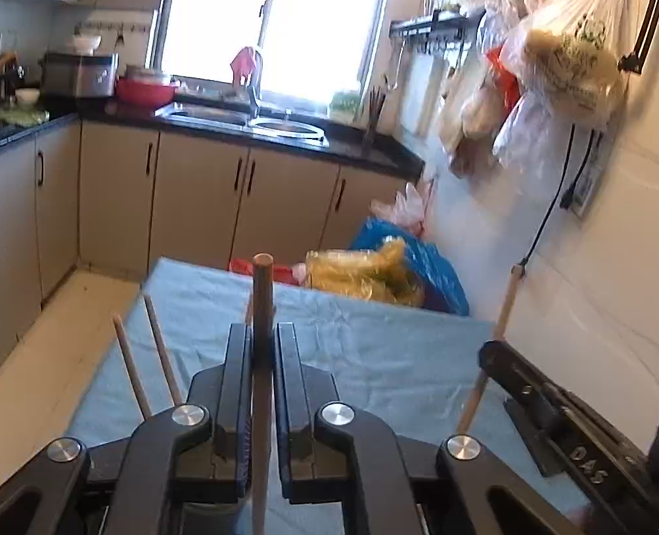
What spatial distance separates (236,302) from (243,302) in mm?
11

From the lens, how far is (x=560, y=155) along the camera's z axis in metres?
0.78

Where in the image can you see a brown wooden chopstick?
[261,382]

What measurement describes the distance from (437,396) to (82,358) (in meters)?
1.24

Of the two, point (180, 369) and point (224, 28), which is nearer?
point (180, 369)

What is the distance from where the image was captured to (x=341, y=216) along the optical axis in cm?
168.0

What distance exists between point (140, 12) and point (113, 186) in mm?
972

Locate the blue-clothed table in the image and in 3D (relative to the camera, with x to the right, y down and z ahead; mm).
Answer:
[385, 356], at (92, 143, 639)

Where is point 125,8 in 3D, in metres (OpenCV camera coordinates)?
(-1.000, -1.327, 1.554)

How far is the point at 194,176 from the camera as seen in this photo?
1.53 meters

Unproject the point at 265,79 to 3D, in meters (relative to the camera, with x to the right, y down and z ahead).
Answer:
(-0.318, -0.988, 1.946)

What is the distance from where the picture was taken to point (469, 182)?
123.1 centimetres

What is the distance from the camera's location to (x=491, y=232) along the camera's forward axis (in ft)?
3.53

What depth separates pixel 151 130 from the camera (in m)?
1.41

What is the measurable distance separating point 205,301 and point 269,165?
102.7 centimetres

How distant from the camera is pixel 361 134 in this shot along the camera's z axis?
2.02 meters

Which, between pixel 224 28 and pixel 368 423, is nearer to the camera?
pixel 368 423

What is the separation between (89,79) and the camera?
1.24m

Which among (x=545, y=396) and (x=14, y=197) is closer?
(x=545, y=396)
